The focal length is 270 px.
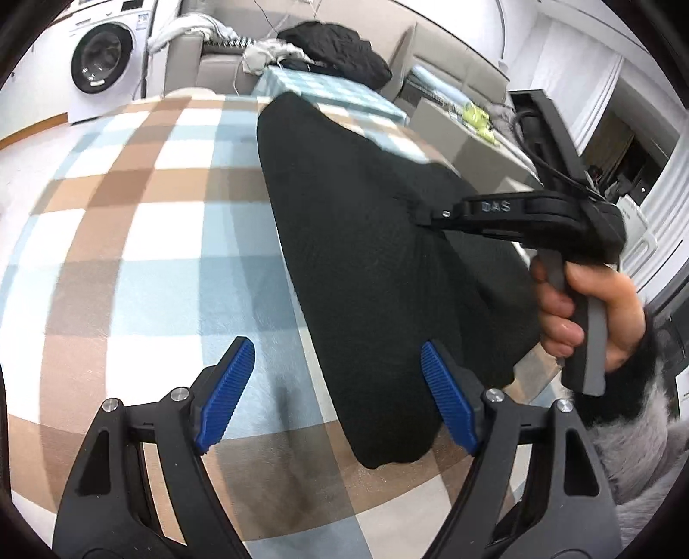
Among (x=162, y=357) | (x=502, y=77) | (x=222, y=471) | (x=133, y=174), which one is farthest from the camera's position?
(x=502, y=77)

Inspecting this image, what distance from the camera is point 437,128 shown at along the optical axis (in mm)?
965

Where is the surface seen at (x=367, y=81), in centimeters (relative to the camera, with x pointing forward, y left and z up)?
(159.9, -23.1, 139.3)

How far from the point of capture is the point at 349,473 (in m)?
0.133

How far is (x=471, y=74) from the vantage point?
252.5cm

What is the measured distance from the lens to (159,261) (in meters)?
0.182

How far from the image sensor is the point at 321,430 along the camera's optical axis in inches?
5.84

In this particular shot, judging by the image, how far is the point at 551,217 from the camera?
0.384 ft

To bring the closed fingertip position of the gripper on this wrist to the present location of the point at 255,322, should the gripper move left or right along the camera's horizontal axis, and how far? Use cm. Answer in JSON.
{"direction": "left", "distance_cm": 5.9}

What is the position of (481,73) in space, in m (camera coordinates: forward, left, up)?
(2.536, -2.030, 2.754)

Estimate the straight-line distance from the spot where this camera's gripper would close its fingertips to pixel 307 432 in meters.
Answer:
0.074

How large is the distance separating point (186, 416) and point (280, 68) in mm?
1836

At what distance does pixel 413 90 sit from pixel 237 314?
3.056m

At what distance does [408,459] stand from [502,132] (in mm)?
3253

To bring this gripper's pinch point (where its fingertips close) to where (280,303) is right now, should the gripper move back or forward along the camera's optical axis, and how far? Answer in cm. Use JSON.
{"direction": "forward", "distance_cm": 6.9}

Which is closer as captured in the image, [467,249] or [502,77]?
[467,249]

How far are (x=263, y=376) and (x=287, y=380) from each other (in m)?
0.016

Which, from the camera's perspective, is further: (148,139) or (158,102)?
(158,102)

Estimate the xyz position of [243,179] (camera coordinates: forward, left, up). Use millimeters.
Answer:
(280, 108, 103)

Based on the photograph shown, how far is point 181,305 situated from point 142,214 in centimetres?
11.5

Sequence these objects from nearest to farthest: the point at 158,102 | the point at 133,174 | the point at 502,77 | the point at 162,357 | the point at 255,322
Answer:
the point at 162,357 → the point at 255,322 → the point at 133,174 → the point at 158,102 → the point at 502,77

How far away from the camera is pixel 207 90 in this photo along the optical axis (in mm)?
1258

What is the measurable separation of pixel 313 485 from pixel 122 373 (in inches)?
5.56

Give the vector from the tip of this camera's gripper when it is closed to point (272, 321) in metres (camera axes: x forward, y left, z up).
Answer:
(0.057, 0.047, -0.004)

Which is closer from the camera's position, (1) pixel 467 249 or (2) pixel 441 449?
(2) pixel 441 449

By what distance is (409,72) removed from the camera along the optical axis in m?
2.323

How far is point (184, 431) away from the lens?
5.5 cm
